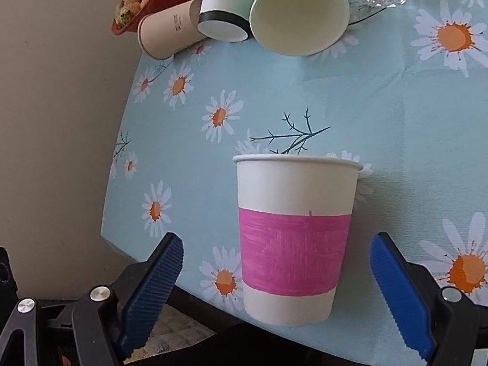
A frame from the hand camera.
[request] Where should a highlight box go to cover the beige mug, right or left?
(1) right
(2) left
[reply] 2
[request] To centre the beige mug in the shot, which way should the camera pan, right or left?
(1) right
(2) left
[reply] 2
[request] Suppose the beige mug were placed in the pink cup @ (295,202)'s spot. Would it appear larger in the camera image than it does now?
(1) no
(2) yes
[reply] 2
